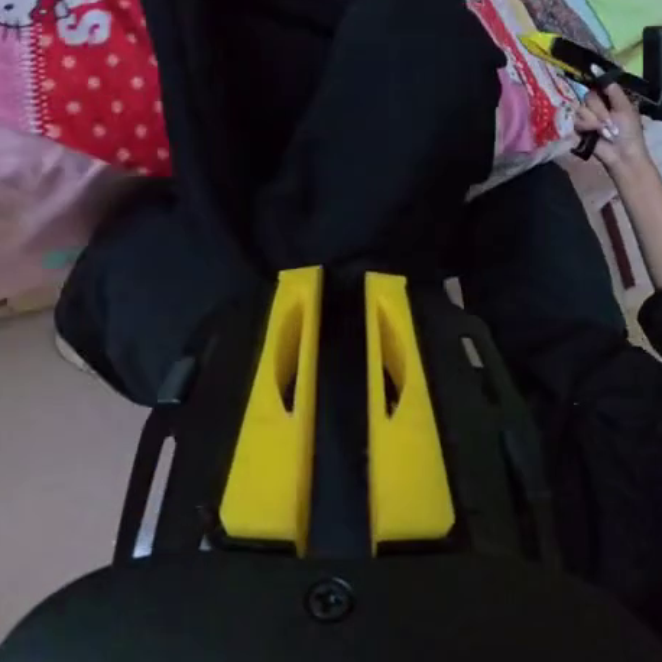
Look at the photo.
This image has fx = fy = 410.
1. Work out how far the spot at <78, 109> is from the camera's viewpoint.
19.1 centimetres
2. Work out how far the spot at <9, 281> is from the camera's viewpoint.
31.8 centimetres
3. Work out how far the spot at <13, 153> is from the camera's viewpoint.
18.4 centimetres
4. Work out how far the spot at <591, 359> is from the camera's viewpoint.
42.6 centimetres
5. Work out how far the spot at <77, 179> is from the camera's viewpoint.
22.5 centimetres
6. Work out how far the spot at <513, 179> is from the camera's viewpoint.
60.0 centimetres
